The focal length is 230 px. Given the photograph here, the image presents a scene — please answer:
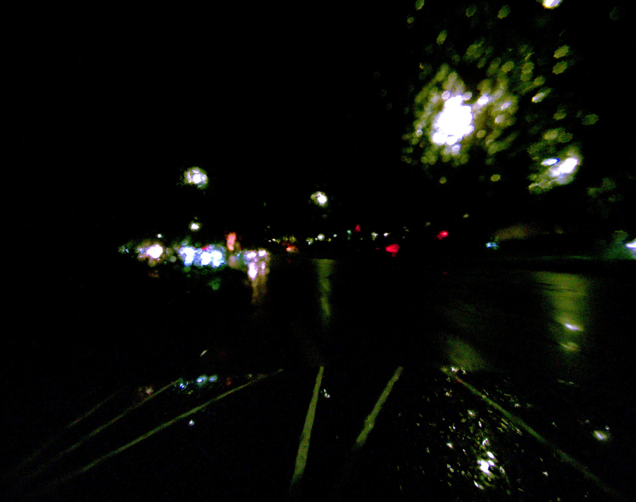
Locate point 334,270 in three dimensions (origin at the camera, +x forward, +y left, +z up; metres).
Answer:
(14.02, -0.94, -1.18)

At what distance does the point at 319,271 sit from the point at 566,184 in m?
77.2

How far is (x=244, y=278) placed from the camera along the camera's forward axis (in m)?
12.9

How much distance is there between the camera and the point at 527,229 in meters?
70.1

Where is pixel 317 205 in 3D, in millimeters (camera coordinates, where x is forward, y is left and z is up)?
(44621, 119, 8752)

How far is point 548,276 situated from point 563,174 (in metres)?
71.2

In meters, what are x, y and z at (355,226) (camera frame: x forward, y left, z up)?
(21.75, -3.51, 2.28)

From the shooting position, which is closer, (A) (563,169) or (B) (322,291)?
(B) (322,291)

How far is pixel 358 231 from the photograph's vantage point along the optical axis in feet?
70.5

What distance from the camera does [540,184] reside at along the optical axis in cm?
6247

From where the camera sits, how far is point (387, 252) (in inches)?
1020

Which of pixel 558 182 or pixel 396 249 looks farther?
pixel 558 182

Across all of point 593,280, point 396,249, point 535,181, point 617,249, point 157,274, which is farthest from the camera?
point 535,181

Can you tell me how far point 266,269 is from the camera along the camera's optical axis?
56.6 feet

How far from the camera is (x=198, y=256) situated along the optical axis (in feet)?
93.4

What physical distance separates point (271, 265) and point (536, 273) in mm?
16373

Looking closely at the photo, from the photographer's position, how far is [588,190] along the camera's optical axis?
5692cm

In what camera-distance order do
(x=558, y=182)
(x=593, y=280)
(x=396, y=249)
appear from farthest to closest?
(x=558, y=182), (x=396, y=249), (x=593, y=280)

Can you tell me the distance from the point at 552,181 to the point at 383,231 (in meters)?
63.5

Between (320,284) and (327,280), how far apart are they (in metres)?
0.96

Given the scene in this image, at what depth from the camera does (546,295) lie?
21.9 ft

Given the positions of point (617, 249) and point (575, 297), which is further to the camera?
point (617, 249)

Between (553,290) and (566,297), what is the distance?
83cm
